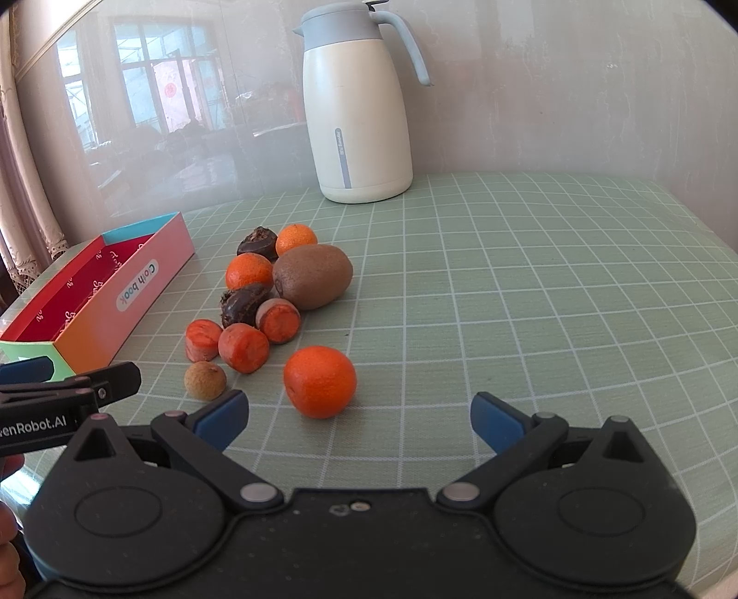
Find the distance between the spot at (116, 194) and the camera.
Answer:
Approx. 56.0 cm.
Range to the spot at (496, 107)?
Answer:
Approx. 41.3 cm.
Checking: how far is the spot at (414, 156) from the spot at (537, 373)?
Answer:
Approx. 40.6 cm.
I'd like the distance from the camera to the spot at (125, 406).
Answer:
Approx. 20.3 cm.
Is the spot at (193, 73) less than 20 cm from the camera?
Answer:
No.
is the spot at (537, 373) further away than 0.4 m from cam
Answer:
No.
